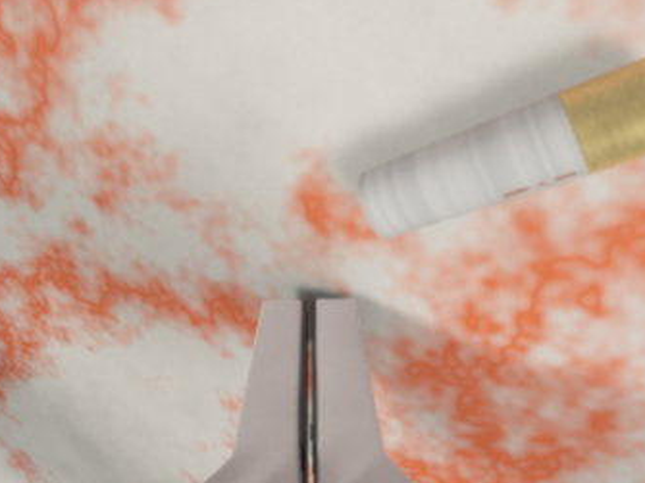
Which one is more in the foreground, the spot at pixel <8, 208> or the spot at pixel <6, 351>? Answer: spot at pixel <8, 208>
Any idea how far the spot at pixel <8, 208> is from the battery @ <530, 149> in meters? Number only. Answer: 0.150
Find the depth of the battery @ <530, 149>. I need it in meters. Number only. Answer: 0.074
